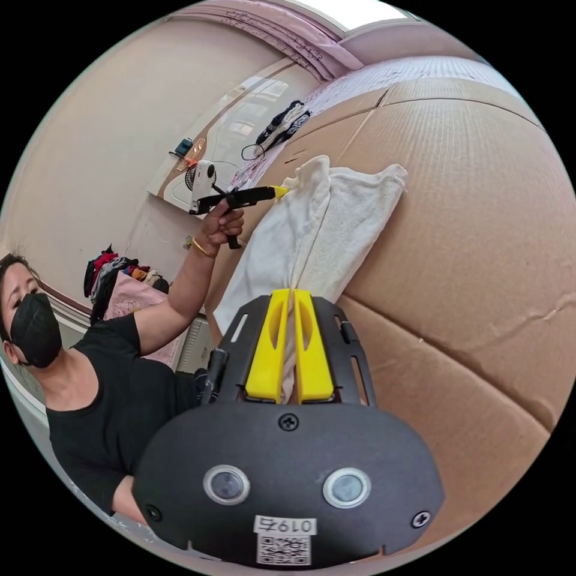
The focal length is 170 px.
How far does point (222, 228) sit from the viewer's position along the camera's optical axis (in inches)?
17.32

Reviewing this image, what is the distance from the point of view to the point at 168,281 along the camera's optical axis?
1.754 meters

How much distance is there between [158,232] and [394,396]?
2.228 meters

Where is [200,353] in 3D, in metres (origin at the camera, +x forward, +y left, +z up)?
(1.601, 0.962, -0.630)

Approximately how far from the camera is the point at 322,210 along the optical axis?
28.8 cm

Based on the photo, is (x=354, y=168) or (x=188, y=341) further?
(x=188, y=341)

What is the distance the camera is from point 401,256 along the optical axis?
0.190 m

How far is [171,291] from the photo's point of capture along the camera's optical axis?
53.5cm

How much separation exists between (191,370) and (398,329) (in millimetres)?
2090

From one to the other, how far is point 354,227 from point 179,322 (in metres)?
0.646

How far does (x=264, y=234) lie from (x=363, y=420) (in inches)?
17.82

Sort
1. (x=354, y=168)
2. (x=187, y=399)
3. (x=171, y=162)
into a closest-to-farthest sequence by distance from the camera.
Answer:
(x=354, y=168) < (x=187, y=399) < (x=171, y=162)

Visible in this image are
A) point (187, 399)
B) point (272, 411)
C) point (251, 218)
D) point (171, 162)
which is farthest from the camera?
point (171, 162)

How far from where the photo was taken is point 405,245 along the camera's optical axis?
189mm

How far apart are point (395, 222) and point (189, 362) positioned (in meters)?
2.049

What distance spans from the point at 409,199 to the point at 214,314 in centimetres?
57.2

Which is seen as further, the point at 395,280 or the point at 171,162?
the point at 171,162

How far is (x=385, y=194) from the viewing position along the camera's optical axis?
199 millimetres

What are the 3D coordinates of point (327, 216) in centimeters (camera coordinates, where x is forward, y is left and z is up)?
(28.1, -6.9, 14.0)

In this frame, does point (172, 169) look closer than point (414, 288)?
No

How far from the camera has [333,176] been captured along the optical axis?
0.286m

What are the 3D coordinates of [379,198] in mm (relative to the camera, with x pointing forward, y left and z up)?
(214, -138, 147)

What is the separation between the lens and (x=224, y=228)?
441 mm
